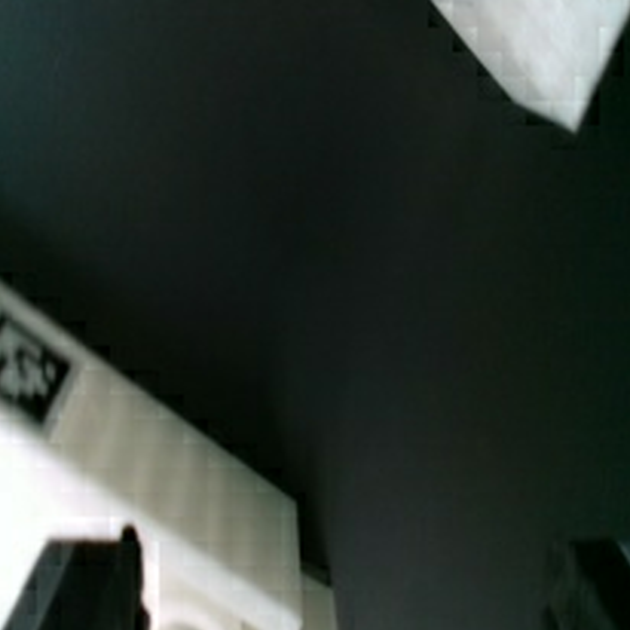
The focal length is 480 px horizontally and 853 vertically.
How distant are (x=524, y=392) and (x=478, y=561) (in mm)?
38

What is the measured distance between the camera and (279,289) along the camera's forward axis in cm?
14.4

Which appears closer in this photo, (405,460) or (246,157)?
(246,157)

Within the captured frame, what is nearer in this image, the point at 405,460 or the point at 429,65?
the point at 429,65

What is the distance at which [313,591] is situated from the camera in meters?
0.163

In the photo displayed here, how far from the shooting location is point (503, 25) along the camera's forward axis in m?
0.110

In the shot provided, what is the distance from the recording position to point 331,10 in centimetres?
13.0

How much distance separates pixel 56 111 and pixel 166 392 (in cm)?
5.3

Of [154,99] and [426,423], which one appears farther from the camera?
[426,423]

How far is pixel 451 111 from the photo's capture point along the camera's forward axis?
13.8 cm

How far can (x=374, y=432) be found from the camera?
15.8cm

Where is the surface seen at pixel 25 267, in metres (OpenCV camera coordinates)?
(-0.082, -0.008, 0.136)

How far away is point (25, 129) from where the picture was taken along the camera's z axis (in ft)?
0.422

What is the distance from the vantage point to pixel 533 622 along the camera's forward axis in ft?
0.592

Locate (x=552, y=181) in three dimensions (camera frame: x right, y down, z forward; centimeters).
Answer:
(7.1, -2.2, 14.5)

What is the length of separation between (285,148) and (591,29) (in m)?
0.076

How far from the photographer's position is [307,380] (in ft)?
0.497

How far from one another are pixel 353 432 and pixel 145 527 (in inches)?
2.58

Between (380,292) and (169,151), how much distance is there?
66mm

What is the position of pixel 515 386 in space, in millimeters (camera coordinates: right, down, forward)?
(65, 13, 159)

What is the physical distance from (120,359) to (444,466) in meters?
0.106
